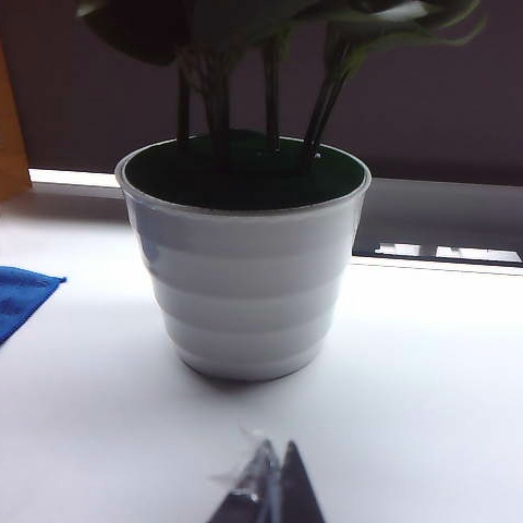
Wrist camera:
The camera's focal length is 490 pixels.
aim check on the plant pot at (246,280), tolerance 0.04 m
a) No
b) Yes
a
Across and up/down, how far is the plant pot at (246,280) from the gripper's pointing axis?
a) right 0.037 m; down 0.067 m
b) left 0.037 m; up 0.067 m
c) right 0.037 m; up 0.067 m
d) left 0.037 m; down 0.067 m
d
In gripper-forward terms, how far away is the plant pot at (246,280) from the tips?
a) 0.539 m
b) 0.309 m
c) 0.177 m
c
